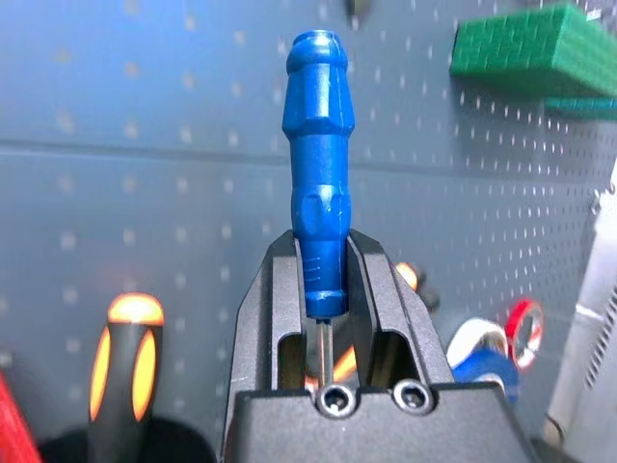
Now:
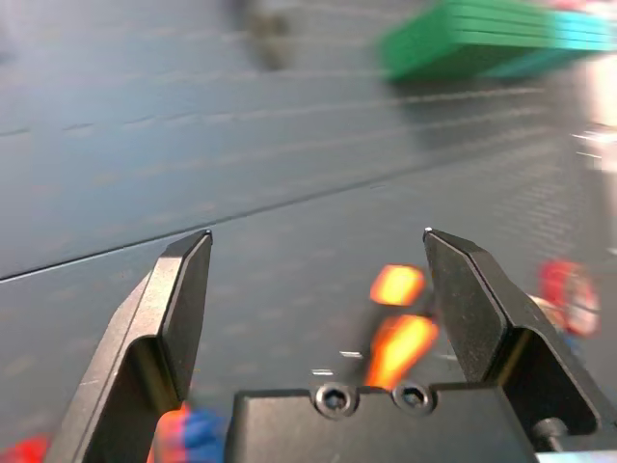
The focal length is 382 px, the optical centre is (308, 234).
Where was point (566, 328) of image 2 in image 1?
[511, 362]
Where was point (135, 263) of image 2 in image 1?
[142, 177]
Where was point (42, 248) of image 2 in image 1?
[47, 128]
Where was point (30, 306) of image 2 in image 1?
[18, 188]
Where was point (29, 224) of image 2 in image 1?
[38, 95]
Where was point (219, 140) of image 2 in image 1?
[267, 73]
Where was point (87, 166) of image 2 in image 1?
[120, 51]
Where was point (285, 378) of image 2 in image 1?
hidden
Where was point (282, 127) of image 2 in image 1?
hidden
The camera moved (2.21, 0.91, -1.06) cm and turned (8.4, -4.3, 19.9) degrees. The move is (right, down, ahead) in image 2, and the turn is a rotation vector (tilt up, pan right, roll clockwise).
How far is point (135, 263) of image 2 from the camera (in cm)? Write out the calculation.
Match in image 1: (142, 177)
Lens distortion: small
Corrected for the turn = (142, 177) rotated by (-8.4, 4.3, -19.9) degrees = (175, 286)
Parallax in x = 175 - 135 = 40 px
Pixels from centre = 175 - 308 = -133 px
Depth = (focal length · move right - pixels from centre · move ahead) / parallax = (382 · 2.21 - (-133) · (-1.06)) / 40 = (844.22 - 140.98) / 40 = 703.24 / 40 = 17.6 cm
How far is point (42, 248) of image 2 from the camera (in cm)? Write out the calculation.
Match in image 1: (47, 128)
Lens distortion: small
Corrected for the turn = (47, 128) rotated by (-8.4, 4.3, -19.9) degrees = (80, 273)
Parallax in x = 80 - 42 = 38 px
Pixels from centre = 80 - 308 = -228 px
Depth = (focal length · move right - pixels from centre · move ahead) / parallax = (382 · 2.21 - (-228) · (-1.06)) / 38 = (844.22 - 241.68) / 38 = 602.54 / 38 = 15.9 cm
